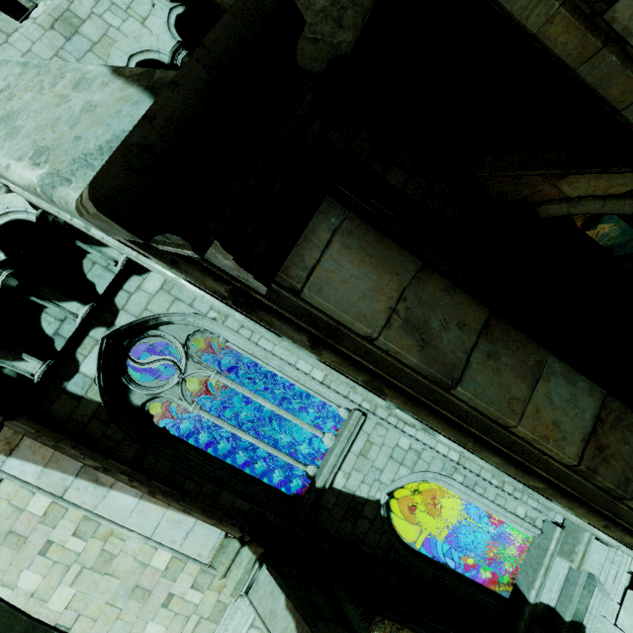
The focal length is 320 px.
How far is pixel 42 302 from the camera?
567 cm

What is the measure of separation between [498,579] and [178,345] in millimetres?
12924

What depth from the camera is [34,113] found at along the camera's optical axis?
1899mm

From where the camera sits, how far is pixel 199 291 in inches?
115

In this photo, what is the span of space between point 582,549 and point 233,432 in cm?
880

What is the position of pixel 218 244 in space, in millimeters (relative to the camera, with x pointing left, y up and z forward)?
(334, 243, 1074)

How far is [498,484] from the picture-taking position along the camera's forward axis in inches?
311

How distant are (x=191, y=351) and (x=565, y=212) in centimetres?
890

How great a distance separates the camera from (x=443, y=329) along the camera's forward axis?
1562 millimetres

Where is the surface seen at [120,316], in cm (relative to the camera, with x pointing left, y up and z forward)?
(390, 1, 628)

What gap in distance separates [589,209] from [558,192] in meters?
0.73

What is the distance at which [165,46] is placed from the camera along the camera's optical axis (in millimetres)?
5641

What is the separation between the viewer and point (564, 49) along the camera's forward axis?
4.64 m

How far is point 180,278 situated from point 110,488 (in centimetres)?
510

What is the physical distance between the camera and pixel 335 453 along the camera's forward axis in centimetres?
696

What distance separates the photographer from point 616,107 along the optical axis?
4918mm

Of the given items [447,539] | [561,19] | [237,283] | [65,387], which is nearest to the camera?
[237,283]

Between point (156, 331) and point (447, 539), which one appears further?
point (447, 539)

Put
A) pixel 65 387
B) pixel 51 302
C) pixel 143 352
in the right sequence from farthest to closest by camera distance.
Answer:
pixel 143 352, pixel 65 387, pixel 51 302

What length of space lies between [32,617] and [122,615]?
14.4 ft

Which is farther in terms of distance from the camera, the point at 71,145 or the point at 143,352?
the point at 143,352

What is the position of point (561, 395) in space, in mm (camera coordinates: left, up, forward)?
(-1307, -420, 1689)

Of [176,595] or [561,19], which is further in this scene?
[176,595]
